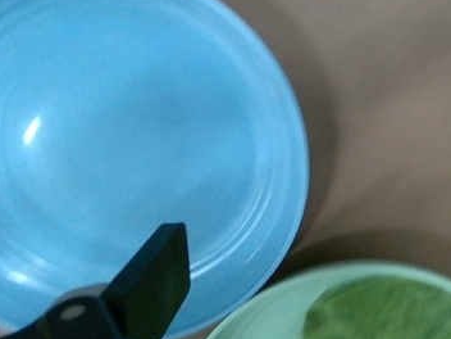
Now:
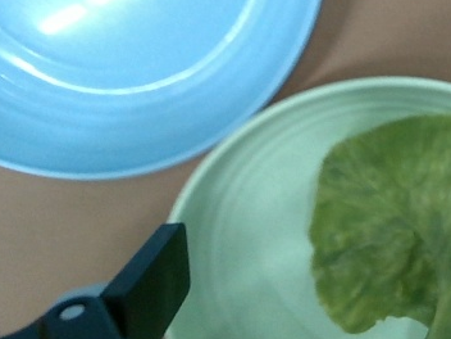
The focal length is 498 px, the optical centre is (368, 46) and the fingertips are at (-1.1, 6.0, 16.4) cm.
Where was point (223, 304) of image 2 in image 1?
out of view
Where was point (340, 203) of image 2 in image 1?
out of view
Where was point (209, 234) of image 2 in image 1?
out of view
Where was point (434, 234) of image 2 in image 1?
out of view
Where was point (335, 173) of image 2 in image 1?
[314, 324]
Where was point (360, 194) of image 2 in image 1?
out of view
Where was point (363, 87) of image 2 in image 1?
[336, 273]
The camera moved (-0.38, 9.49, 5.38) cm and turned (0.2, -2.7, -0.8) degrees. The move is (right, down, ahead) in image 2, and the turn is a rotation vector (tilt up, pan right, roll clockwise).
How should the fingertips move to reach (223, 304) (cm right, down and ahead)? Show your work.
In image 1: out of view, so can't triangulate
Estimated depth ~ 22.3 cm
Right of the camera ~ -6.6 cm
Down from the camera ~ 11.7 cm
From the fingertips = (right, down, depth) - fingertips = (-6.6, 11.7, 22.3) - (-1.1, 6.0, 16.4) = (-5.5, 5.7, 5.9) cm
Is that point where the fingertips would close? no
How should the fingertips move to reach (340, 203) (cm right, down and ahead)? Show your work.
In image 1: out of view, so can't triangulate
Estimated depth ~ 21.1 cm
Right of the camera = (x - centre x) * depth / focal length = (340 - 368) * 21.1 / 498 = -1.2 cm
Down from the camera = (y - centre y) * depth / focal length = (203 - 46) * 21.1 / 498 = 6.7 cm
From the fingertips = (right, down, depth) - fingertips = (-1.2, 6.7, 21.1) - (-1.1, 6.0, 16.4) = (-0.1, 0.7, 4.7) cm
Is that point where the fingertips would close? no
